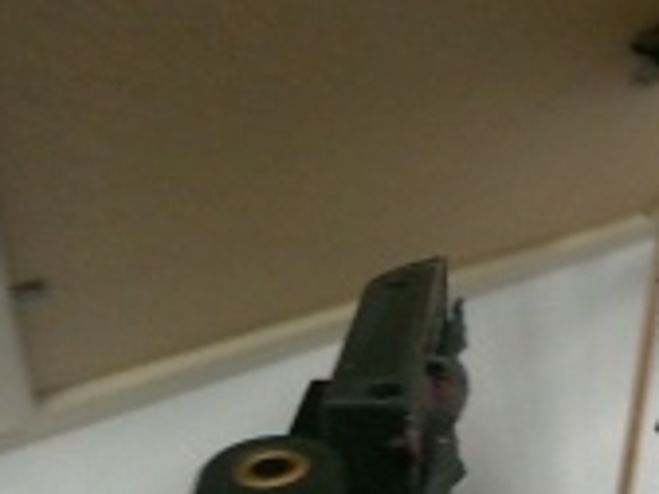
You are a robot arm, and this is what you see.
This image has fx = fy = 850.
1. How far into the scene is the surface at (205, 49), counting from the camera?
13.4 cm
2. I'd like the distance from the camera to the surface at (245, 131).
15.8 cm
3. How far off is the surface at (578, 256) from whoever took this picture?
30.3 cm
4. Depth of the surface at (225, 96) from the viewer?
14.6 cm
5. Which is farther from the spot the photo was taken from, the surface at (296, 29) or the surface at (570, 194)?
the surface at (570, 194)
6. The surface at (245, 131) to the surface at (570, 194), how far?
13.4 cm
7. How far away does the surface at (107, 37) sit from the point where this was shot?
12.3 cm
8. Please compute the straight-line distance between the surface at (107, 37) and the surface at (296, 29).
2.9 cm
